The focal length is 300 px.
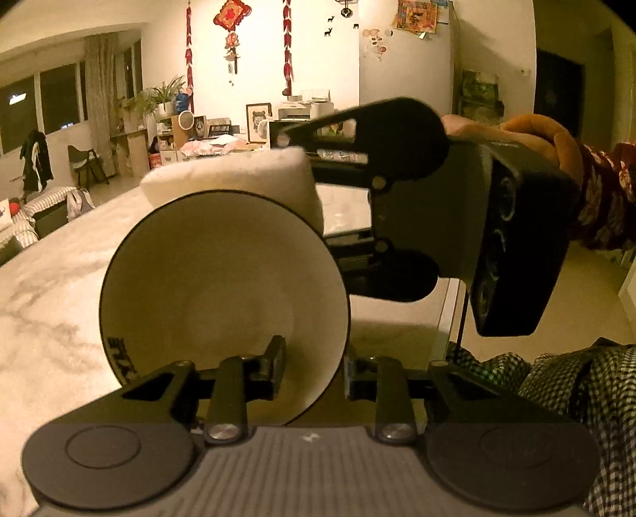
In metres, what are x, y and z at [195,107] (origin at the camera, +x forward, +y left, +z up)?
(3.221, 1.532, 2.381)

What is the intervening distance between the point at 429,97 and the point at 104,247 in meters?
3.153

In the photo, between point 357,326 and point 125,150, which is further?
point 125,150

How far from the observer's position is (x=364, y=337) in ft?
0.857

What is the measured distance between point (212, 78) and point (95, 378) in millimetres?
4034

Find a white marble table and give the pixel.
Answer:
(48, 302)

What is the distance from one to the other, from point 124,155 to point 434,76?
4247 mm

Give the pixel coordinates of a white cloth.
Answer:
(239,175)

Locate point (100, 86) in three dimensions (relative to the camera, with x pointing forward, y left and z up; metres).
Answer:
(2.812, 3.122, 2.960)

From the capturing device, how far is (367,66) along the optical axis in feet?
8.189

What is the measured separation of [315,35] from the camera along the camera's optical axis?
2.537 meters

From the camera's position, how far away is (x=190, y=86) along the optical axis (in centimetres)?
303.6

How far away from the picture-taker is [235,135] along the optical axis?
11.011 feet

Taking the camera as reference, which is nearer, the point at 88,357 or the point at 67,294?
the point at 88,357

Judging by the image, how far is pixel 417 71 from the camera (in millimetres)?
2315

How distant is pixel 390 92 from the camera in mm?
2538

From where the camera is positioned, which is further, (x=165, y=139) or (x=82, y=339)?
(x=165, y=139)

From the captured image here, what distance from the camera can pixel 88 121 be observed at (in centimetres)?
292.8

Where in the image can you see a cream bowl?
[223, 278]

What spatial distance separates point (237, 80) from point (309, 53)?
3.126 feet
